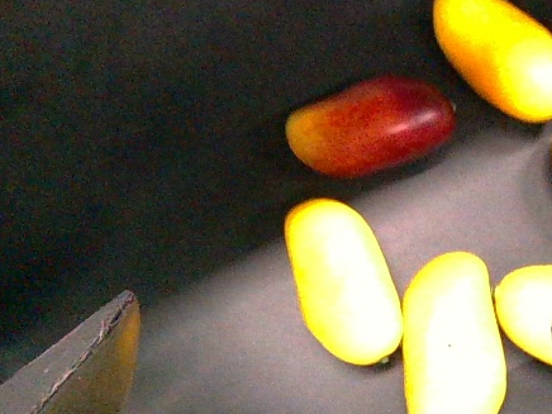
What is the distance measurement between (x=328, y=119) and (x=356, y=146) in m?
0.029

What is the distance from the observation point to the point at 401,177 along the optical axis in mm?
374

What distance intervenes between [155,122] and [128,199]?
70mm

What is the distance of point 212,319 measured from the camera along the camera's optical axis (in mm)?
372

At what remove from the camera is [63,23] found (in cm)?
49.4

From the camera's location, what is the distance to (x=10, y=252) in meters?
0.428

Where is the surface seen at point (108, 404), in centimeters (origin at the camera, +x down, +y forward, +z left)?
(3.4, 8.8, 2.9)

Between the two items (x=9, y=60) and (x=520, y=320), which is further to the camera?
(x=9, y=60)

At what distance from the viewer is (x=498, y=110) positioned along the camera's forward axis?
0.373m

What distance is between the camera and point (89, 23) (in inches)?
19.13

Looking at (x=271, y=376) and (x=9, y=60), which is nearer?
(x=271, y=376)

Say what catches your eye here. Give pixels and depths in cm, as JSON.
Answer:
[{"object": "dark tray", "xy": [128, 81], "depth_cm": 45.4}, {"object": "red mango", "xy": [370, 124], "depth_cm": 34.7}]

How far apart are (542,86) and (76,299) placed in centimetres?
37.7

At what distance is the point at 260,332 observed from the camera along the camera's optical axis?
0.361 m

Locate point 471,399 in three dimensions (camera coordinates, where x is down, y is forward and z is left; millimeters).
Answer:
(112, 288, -114)

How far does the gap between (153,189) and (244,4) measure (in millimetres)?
185

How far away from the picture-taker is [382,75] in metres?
0.403

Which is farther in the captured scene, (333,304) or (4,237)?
(4,237)
